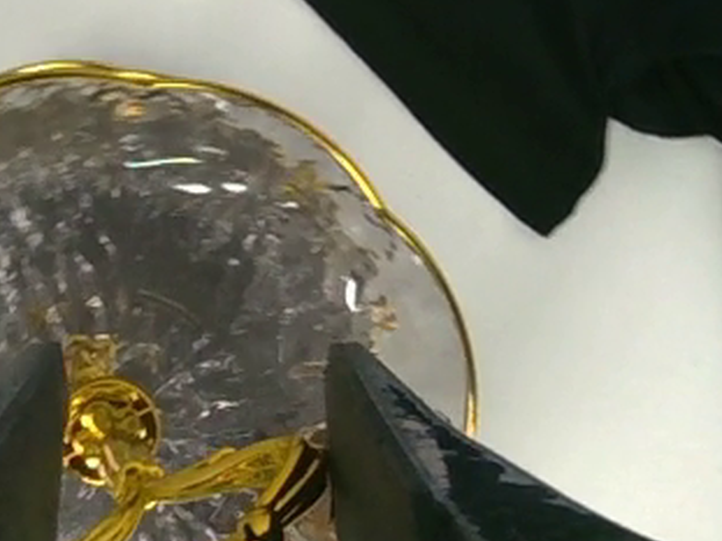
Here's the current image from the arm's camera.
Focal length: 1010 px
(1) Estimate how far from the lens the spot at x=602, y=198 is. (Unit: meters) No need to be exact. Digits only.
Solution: 0.50
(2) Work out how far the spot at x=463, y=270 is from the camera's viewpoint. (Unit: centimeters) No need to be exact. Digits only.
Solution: 48
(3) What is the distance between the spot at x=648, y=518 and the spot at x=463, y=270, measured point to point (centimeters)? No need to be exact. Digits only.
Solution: 15
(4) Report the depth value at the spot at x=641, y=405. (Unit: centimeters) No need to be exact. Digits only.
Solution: 51
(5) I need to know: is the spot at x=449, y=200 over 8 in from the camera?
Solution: Yes.
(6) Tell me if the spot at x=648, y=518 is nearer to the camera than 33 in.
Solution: Yes.
